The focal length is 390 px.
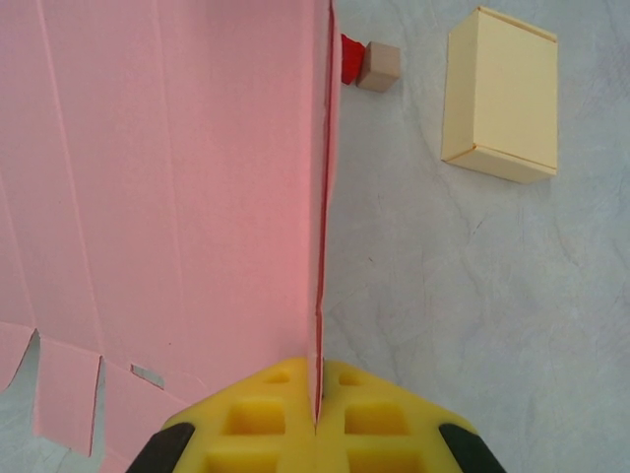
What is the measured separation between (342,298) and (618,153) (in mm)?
414

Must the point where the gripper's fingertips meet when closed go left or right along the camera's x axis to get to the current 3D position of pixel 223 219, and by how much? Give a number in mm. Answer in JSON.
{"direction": "left", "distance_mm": 26}

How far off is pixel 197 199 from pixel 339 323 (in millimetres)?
240

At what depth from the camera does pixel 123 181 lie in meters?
0.12

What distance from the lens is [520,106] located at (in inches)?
14.75

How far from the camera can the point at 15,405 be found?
0.822 feet

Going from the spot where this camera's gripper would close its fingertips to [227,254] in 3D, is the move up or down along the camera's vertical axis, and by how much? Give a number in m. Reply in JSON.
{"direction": "up", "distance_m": 0.030}

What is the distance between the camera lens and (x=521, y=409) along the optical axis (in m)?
0.38

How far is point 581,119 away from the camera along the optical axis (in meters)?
0.46

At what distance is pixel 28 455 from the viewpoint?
24.9 centimetres

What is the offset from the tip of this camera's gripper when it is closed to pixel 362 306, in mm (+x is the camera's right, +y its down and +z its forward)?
(44, 25, 246)

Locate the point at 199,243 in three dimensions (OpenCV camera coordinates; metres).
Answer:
(-0.033, 0.002, 0.116)

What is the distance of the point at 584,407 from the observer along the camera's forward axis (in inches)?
15.86

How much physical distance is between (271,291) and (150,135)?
0.06 meters

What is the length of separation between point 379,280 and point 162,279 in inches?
9.79

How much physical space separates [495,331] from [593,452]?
17.1 cm

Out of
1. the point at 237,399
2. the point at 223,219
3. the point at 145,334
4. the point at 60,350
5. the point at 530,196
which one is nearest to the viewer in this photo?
the point at 237,399

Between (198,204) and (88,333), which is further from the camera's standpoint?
(88,333)

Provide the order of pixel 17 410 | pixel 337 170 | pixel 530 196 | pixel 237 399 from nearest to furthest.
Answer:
1. pixel 237 399
2. pixel 17 410
3. pixel 337 170
4. pixel 530 196

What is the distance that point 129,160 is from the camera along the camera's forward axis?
0.12m

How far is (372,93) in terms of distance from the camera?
372 millimetres

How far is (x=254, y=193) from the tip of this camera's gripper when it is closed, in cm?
5.1

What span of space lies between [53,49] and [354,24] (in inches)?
12.78

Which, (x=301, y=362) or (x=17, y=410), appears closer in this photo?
(x=301, y=362)

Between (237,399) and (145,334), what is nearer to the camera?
(237,399)

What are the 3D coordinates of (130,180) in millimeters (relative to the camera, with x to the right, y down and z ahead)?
(-57, -18, 121)

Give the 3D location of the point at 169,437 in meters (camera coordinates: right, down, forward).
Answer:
(-0.022, 0.031, 0.060)
